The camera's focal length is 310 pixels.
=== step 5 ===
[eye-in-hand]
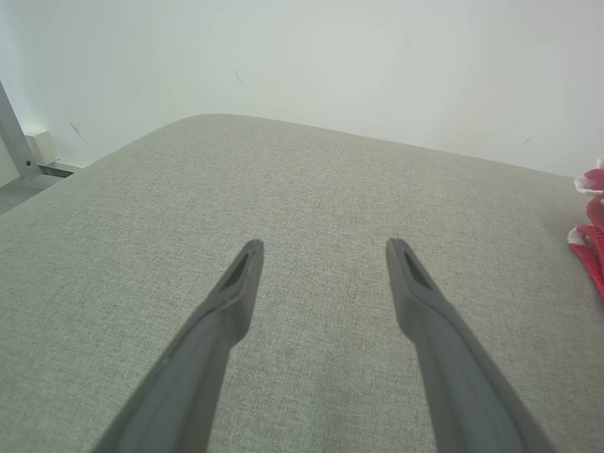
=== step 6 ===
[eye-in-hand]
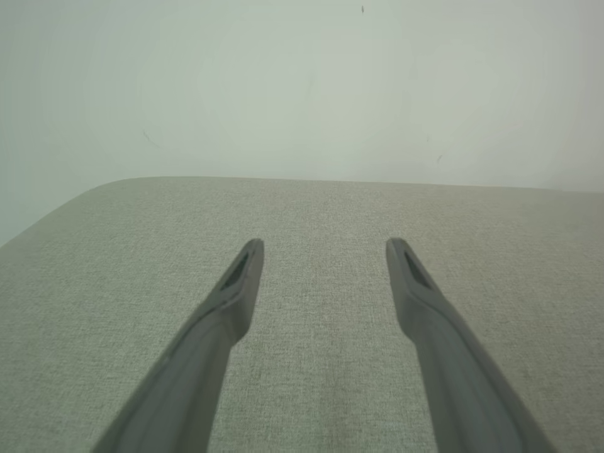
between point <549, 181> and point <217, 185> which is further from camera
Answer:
Point <549, 181>
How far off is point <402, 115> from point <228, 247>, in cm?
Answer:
46.4 centimetres
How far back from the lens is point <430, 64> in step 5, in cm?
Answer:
55.1 centimetres
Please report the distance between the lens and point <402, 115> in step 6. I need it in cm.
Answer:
59.4 centimetres
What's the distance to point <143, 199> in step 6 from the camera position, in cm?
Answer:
42.8 centimetres
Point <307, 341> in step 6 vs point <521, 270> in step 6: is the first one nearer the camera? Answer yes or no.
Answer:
Yes
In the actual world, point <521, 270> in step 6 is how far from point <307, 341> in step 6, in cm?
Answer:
22.1 centimetres
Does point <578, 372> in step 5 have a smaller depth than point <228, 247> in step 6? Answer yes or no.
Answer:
Yes
